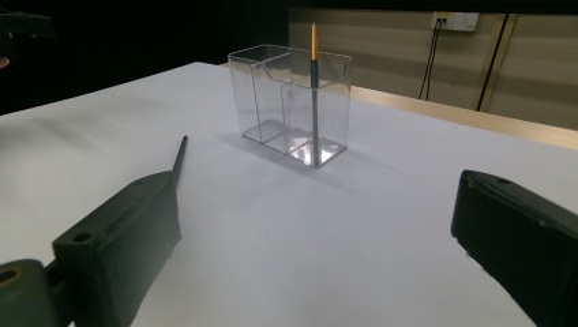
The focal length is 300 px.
- Which sits closer to the camera, pixel 131,143 or pixel 479,205, in this frame?
(1) pixel 479,205
(2) pixel 131,143
- (1)
- At what distance from the camera does pixel 416,18 appear?
(1) 83 centimeters
(2) 53 centimeters
(3) 130 centimeters
- (3)
- Please report the distance between the lens and pixel 138,165.
(1) 58 centimeters
(2) 33 centimeters
- (2)
